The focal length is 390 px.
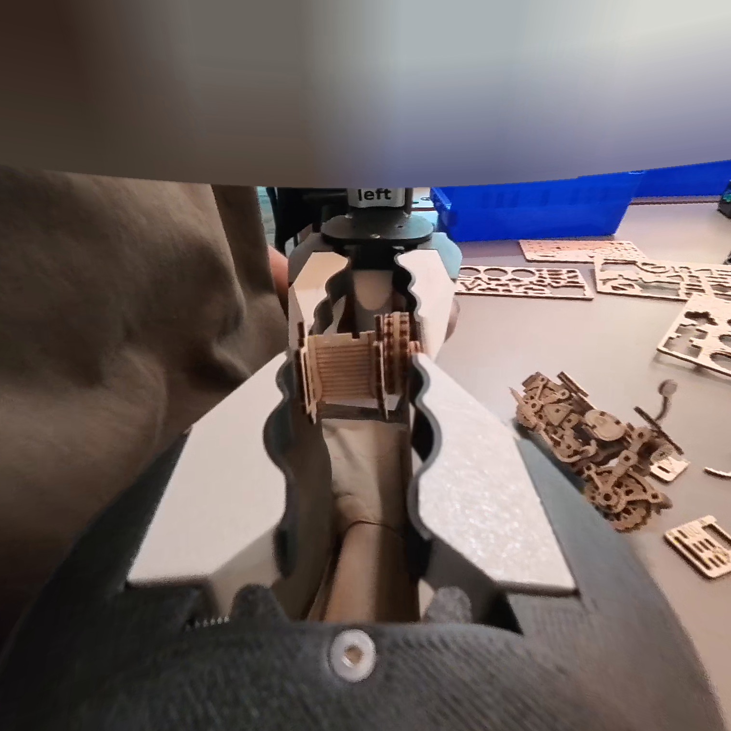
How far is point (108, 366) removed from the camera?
14.1 cm

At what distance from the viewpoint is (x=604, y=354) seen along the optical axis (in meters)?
0.388

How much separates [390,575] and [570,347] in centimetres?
28.5

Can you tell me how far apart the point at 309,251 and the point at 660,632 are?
227mm

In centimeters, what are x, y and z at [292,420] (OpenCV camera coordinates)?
(-4.8, 3.6, 24.3)

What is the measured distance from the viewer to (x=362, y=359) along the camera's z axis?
150 mm

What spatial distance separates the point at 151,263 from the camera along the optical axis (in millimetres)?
162

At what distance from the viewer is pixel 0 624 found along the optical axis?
8.9cm

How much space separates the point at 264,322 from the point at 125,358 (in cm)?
13.6

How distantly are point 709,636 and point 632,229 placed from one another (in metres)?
0.688

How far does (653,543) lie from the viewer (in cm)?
22.6

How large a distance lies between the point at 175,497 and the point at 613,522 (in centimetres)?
24.3

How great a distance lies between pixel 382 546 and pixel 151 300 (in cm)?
22.6

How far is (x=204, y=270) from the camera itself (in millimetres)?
199

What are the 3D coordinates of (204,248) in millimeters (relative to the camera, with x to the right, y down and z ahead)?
(-83, -59, 197)

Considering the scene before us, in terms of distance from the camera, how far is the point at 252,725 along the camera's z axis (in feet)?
0.135

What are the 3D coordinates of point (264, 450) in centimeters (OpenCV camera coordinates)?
(-2.3, 2.0, 8.6)

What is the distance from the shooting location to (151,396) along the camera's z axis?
0.510ft
